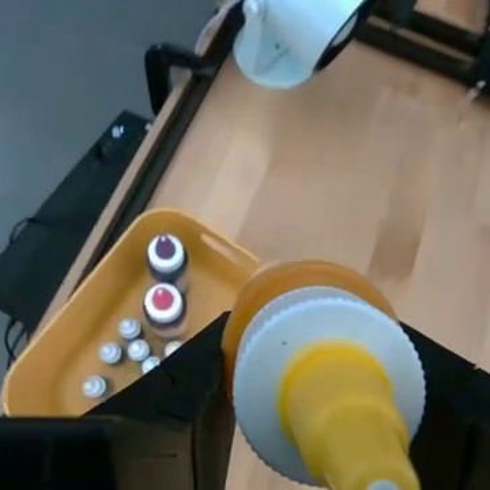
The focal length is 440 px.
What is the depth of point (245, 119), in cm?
51.9
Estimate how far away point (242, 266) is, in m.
0.399
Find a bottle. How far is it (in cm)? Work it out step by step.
Pixel: (164, 298)
Opposite edges: (144, 310), (185, 310)
Size in the image = 185 - 144 = 41 px
Physical size ≈ 3.1 cm
Distance from the camera = focal length * physical size / size in the image = 440 * 3.1 / 41 = 33.3 cm
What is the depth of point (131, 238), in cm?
37.4
